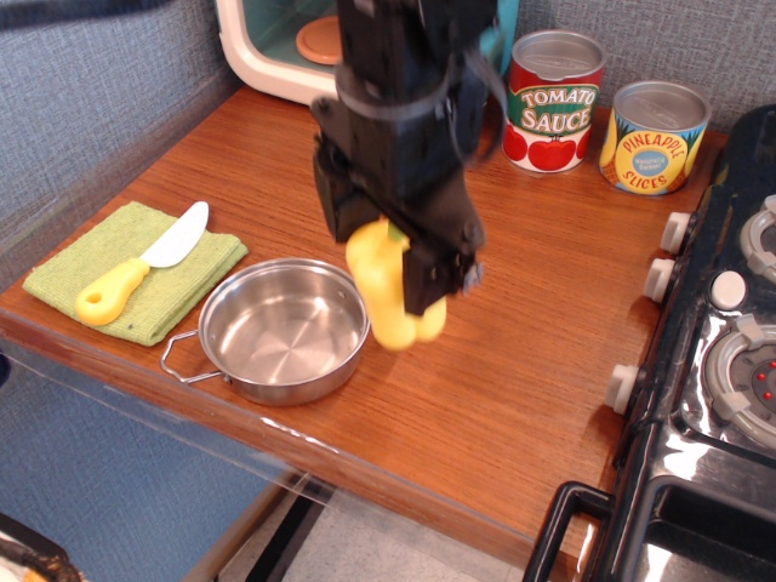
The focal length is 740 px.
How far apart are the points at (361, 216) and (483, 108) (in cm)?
9.3
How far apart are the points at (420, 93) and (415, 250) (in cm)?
6.6
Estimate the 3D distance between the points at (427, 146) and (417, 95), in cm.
2.7
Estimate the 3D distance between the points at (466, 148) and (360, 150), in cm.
4.2
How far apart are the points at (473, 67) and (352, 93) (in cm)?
4.5
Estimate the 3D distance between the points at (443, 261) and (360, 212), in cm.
7.8
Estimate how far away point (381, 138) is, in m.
0.26
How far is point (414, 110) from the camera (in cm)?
24.5
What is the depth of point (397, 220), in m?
0.31
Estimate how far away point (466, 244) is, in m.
0.27
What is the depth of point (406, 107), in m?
0.25
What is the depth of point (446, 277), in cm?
29.5
